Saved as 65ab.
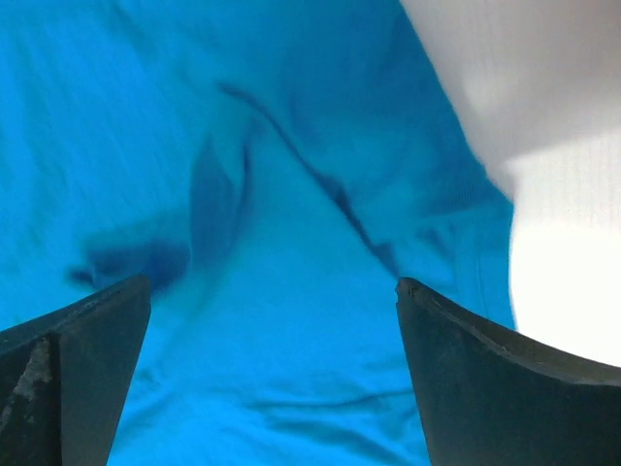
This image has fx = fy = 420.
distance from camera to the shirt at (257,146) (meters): 0.150
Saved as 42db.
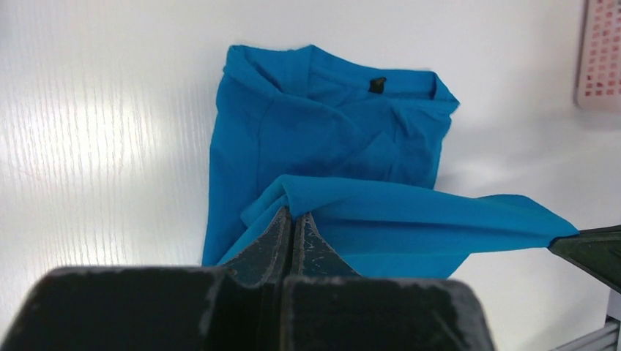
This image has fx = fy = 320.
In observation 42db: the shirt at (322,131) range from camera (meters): 0.295
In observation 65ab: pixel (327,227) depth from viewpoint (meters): 0.165
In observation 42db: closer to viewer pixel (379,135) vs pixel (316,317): pixel (316,317)
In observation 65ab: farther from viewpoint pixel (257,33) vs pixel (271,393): pixel (271,393)
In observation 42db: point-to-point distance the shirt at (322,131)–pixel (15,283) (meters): 0.266
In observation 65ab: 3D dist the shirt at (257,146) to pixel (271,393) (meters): 0.117
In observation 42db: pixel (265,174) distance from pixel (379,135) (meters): 0.124
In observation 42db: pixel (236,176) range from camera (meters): 0.270
